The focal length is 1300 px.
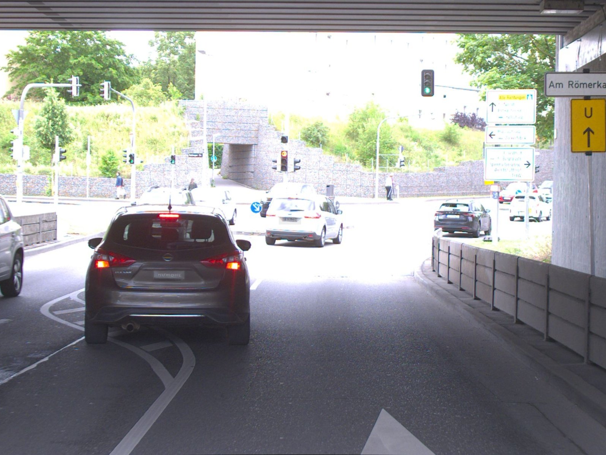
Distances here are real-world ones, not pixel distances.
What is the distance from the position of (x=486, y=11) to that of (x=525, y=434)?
14.9 m

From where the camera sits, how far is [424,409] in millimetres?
9929

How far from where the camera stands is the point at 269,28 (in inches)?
992

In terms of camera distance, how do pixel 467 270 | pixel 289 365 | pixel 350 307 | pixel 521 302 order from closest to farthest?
1. pixel 289 365
2. pixel 521 302
3. pixel 350 307
4. pixel 467 270

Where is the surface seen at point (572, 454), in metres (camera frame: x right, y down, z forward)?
(1.71, 1.43, 8.27)

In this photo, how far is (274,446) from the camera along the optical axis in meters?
8.36

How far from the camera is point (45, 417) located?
924cm

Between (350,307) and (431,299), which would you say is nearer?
(350,307)

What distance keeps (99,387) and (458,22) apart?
49.3ft

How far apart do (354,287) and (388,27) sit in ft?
16.4

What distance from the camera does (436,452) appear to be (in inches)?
325

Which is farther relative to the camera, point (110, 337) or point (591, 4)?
point (591, 4)

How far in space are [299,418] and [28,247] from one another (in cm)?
1150

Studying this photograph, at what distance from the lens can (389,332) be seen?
16124 millimetres

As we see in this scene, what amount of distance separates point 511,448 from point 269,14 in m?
16.2

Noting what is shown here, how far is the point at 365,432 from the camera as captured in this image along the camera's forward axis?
8929 mm

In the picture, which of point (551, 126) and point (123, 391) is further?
point (551, 126)

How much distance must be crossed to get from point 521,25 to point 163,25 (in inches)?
269

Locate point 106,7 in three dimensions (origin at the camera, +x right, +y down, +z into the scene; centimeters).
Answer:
(-348, -387, 2296)

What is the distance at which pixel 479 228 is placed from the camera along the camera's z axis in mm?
50237

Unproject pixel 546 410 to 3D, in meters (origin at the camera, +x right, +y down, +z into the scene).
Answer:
(1.88, 1.41, 10.06)

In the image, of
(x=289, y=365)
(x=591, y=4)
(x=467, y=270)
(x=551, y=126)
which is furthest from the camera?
(x=551, y=126)

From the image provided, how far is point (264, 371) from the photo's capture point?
1207 centimetres
